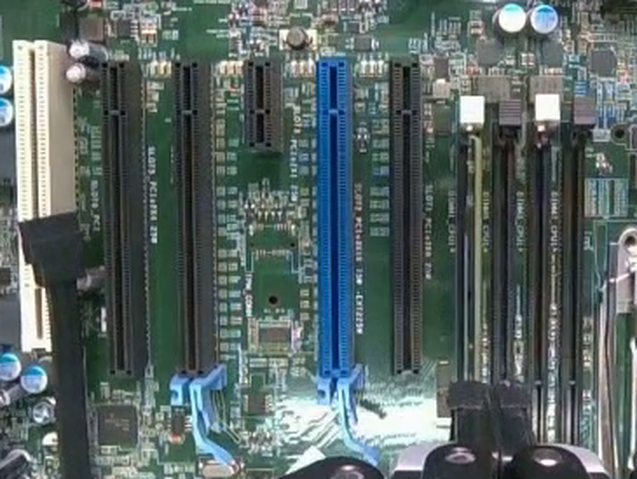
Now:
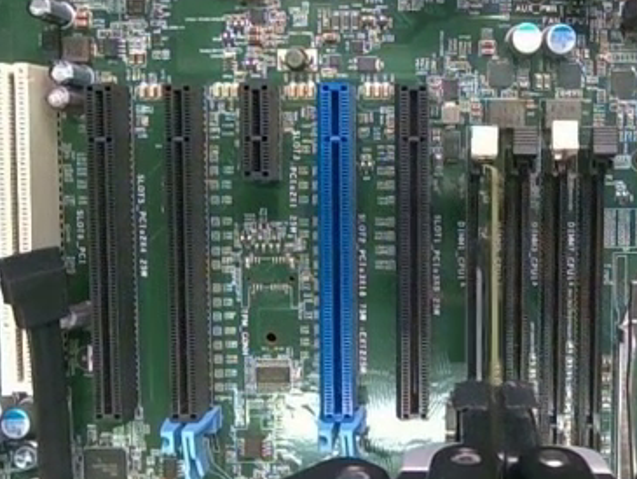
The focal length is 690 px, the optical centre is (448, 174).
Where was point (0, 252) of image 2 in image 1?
[21, 217]
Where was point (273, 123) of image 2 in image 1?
[275, 98]
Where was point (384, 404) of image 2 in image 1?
[379, 361]
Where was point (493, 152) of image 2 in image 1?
[479, 122]
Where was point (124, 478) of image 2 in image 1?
[135, 432]
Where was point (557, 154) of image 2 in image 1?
[540, 126]
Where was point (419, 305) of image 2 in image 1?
[412, 268]
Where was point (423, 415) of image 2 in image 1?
[415, 371]
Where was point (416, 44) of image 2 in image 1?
[409, 25]
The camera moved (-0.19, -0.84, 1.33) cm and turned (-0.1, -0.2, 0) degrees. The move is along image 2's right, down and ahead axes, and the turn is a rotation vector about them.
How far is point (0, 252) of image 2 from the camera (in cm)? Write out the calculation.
Same point in image 1: (21, 217)
Lens distortion: small
Corrected for the turn = (21, 217) rotated by (0.1, 0.2, 0) degrees = (24, 216)
Parallax in y = 216 - 252 = -36 px
Pixels from centre = 216 - 174 = 42 px
Depth = (focal length * move down - pixels from centre * move ahead) / parallax = (690 * (-0.84) - 42 * 1.33) / (-36) = (-579.6 - 55.86) / (-36) = -635.46 / (-36) = 17.7 cm
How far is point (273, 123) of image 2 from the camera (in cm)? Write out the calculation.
Same point in image 1: (275, 98)
Lens distortion: small
Corrected for the turn = (275, 98) rotated by (0.1, 0.2, 0) degrees = (278, 97)
Parallax in y = 97 - 123 = -26 px
Pixels from centre = 97 - 174 = -77 px
Depth = (focal length * move down - pixels from centre * move ahead) / parallax = (690 * (-0.84) - (-77) * 1.33) / (-26) = (-579.6 - (-102.41)) / (-26) = -477.19 / (-26) = 18.4 cm
